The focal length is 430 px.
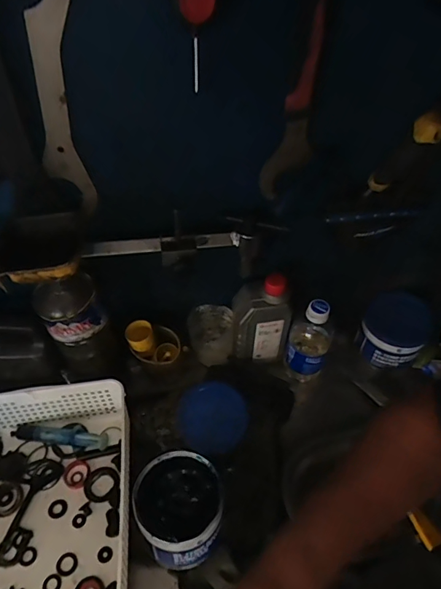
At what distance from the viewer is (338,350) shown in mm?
711

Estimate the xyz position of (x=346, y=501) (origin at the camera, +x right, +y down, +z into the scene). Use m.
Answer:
(0.108, 0.178, 0.371)

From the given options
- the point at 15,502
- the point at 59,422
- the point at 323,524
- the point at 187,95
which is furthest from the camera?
the point at 59,422

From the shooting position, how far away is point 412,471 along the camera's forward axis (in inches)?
15.72

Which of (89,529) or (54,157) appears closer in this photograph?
(54,157)

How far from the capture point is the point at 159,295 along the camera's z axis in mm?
623

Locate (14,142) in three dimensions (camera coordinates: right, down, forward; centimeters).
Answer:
(-20.4, -15.0, 42.6)

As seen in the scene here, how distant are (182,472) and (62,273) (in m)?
0.288

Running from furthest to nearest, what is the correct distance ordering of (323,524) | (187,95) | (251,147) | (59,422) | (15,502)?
(59,422), (15,502), (251,147), (187,95), (323,524)

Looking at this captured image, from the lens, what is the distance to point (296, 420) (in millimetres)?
658

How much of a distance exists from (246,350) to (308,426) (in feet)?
0.476

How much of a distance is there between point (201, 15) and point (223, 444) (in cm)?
51.4

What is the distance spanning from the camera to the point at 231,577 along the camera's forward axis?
1.589 ft

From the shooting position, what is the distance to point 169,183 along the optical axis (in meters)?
0.509

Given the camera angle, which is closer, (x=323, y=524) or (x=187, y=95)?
(x=323, y=524)

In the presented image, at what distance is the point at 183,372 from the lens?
69.9cm

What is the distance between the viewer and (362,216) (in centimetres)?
52.1

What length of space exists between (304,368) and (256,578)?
1.209 ft

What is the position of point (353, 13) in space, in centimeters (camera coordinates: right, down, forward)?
(11.4, -24.0, 37.0)

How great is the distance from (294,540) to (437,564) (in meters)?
0.288

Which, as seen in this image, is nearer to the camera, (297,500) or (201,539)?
(201,539)

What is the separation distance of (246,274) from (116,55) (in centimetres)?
31.0

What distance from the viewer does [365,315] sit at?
0.687 m
